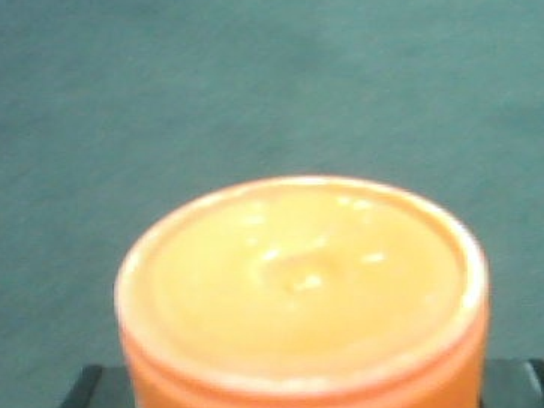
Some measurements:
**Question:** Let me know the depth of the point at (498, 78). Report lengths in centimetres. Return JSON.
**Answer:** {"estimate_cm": 45.6}

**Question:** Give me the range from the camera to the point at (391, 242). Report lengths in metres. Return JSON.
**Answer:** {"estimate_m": 0.086}

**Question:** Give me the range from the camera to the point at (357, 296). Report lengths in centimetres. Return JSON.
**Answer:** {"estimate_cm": 7.9}

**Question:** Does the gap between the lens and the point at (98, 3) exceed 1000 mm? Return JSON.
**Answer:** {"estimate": false}

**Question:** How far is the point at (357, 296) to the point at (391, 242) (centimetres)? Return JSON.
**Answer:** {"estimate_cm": 1.0}

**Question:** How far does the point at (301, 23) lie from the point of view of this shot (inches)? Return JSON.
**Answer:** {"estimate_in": 20.5}

